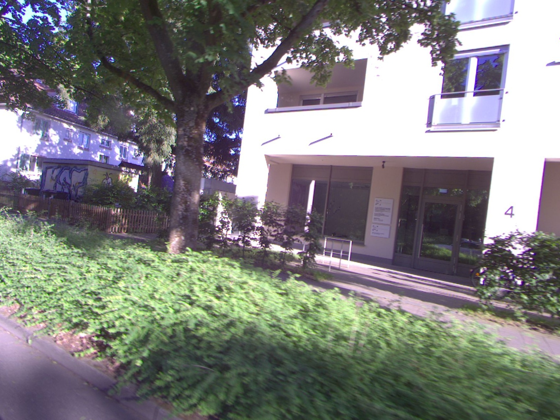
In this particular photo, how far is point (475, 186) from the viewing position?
12082 millimetres

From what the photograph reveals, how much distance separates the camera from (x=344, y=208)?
17650 millimetres

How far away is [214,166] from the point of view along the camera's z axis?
25.1m

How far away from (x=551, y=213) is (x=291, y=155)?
27.9ft

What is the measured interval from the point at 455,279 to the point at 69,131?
101ft

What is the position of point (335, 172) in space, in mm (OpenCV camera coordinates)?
(2352, -1524, 14707)

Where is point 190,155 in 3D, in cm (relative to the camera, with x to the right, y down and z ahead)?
(-122, -71, 467)

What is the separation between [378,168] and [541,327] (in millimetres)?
8507

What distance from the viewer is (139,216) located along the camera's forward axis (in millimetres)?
12599

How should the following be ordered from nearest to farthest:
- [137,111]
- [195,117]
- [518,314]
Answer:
[195,117]
[137,111]
[518,314]

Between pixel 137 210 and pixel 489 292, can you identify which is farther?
pixel 137 210

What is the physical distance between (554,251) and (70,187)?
19.9 metres

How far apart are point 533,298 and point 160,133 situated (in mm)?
16180

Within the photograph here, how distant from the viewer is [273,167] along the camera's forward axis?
16.1 m

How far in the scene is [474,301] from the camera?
7.80 metres

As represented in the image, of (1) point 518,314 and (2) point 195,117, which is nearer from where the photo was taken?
(2) point 195,117

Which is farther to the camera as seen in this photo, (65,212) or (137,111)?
(65,212)

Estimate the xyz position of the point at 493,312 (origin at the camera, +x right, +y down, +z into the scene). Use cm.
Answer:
(409, 189, 668)

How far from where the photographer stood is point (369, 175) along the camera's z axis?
14.0 metres

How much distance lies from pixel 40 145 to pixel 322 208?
2328cm

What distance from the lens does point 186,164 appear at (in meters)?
4.65

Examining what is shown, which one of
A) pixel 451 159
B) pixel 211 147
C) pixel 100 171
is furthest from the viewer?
pixel 211 147

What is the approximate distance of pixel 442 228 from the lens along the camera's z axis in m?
12.5
